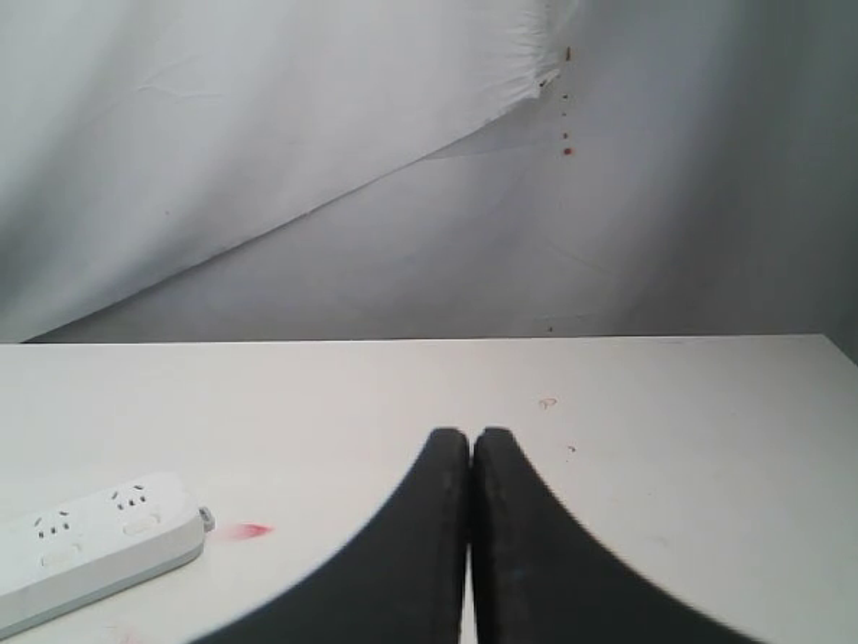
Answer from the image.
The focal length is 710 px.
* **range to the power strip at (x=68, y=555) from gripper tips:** 36.5 cm
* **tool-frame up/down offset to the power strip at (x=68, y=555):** down: 18.8 cm
